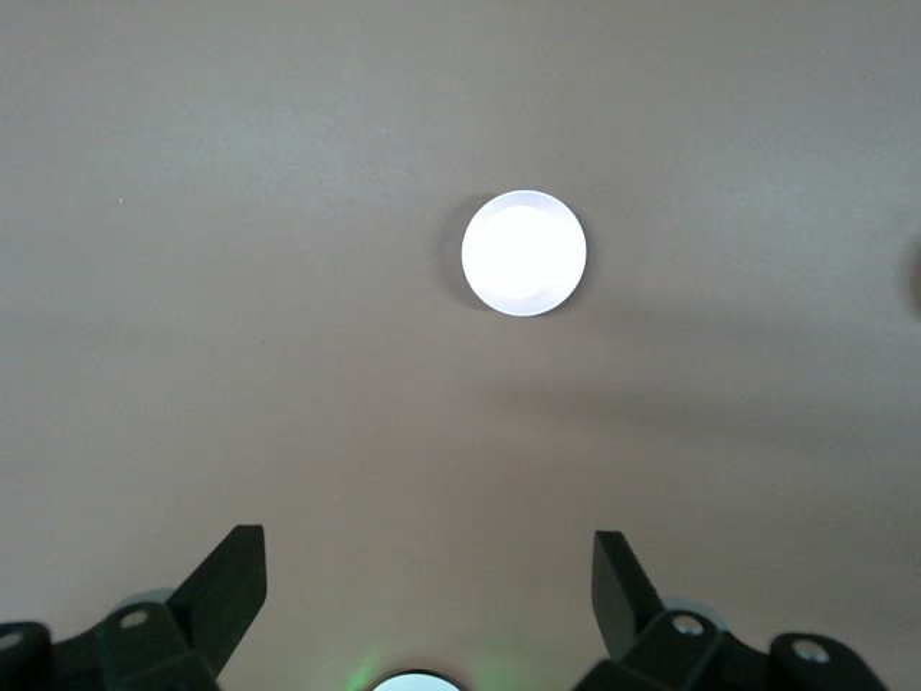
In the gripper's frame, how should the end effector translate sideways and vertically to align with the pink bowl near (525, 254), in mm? Move the gripper 71 mm to the right and 125 mm up.
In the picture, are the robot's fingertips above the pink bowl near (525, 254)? No.
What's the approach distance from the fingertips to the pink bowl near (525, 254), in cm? About 41.4 cm.
